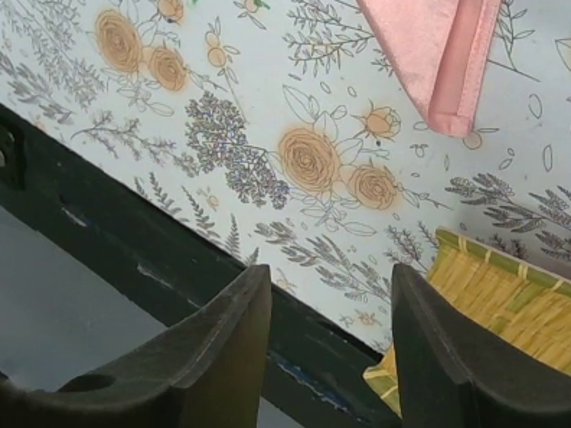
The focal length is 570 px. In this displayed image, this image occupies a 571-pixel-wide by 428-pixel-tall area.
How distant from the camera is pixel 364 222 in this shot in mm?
321

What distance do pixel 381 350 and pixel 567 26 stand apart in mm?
230

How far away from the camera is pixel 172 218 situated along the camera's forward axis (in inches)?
16.78

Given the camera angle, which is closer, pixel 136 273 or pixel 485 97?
pixel 485 97

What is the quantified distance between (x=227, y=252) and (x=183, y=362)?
1.074 feet

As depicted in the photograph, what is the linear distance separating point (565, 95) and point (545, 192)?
0.154 feet

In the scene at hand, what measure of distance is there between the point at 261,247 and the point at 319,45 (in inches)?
5.90

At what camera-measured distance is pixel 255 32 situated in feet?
0.984

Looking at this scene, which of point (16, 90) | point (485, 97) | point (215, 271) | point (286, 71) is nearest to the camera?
point (485, 97)

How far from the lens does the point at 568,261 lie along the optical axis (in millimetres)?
260

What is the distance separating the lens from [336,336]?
1.276ft

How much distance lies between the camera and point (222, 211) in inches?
15.25

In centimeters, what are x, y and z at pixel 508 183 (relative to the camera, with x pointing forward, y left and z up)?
(25.9, -10.5, 1.4)

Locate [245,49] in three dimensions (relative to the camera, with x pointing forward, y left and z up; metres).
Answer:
(0.309, 0.021, 0.089)

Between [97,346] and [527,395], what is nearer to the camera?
[527,395]

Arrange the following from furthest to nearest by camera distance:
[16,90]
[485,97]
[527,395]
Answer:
[16,90] → [485,97] → [527,395]

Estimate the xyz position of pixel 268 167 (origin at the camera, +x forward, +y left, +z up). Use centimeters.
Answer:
(34.3, 1.0, 2.8)

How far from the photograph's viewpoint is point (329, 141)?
308 mm

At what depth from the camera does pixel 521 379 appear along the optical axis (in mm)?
72

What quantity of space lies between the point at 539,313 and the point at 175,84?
9.68 inches

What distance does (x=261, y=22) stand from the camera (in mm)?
294

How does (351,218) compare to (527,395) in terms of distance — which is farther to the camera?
(351,218)

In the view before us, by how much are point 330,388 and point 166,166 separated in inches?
7.86
